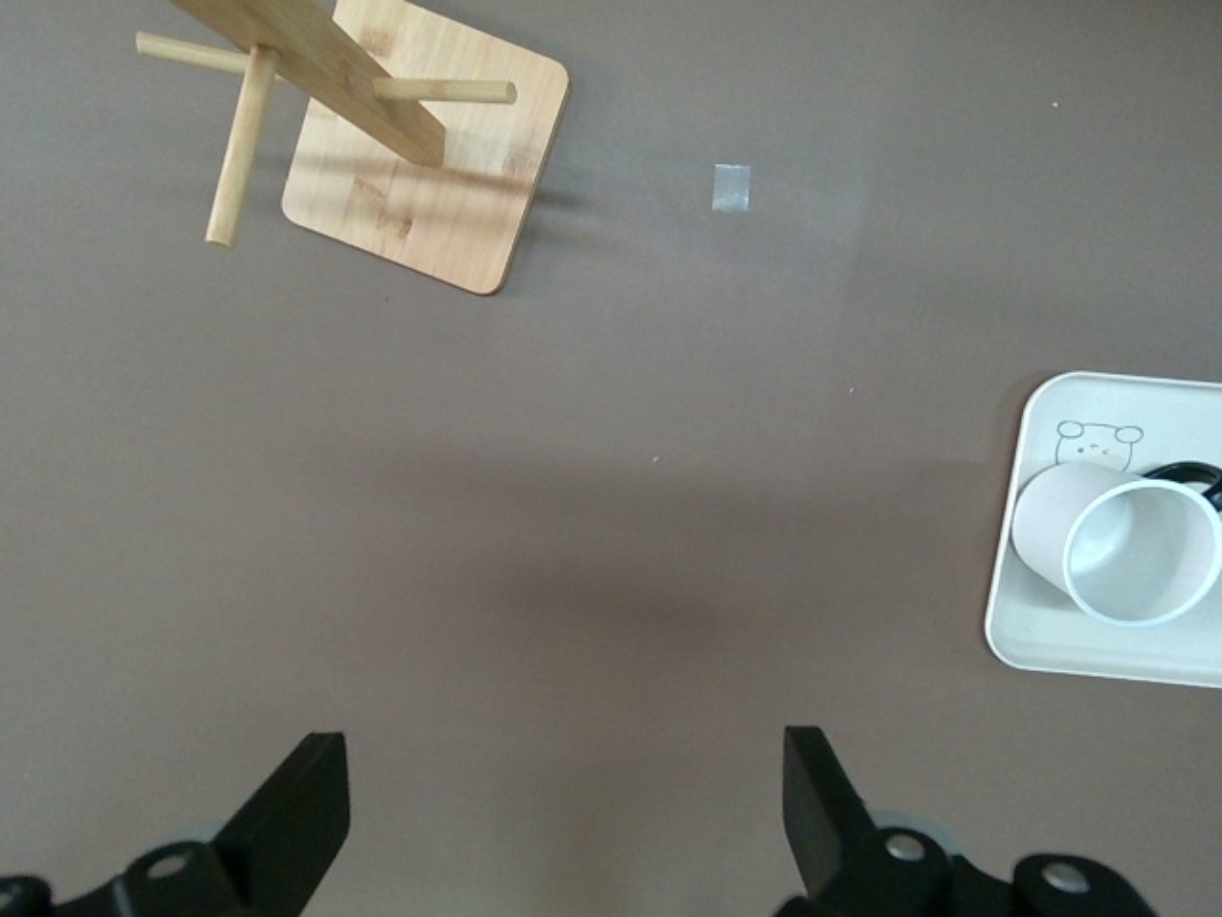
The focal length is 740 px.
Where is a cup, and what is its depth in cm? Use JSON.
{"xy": [1127, 543], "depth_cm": 52.6}
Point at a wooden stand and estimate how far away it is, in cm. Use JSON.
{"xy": [417, 163], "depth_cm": 49.3}
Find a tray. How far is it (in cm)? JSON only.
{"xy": [1138, 425], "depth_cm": 51.5}
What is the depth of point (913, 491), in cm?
53.1
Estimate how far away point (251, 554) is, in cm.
56.2
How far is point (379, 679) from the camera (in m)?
0.575
